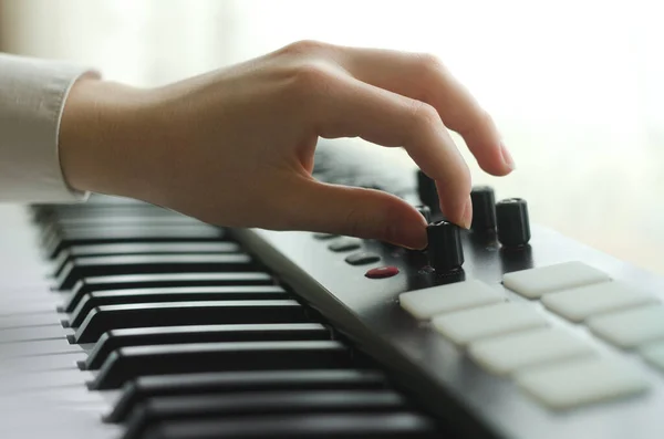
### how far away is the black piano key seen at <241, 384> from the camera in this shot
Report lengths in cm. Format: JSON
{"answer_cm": 37.8}

